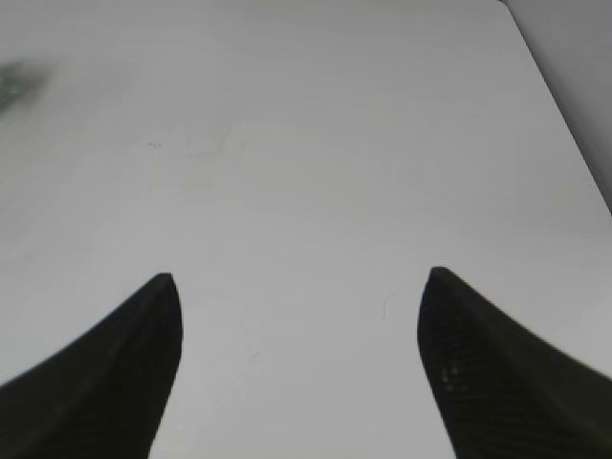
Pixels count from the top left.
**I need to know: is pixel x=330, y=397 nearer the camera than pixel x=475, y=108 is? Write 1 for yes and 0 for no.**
1

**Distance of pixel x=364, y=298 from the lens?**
352mm

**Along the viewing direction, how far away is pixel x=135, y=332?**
88mm

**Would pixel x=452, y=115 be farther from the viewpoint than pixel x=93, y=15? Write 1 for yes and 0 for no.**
0

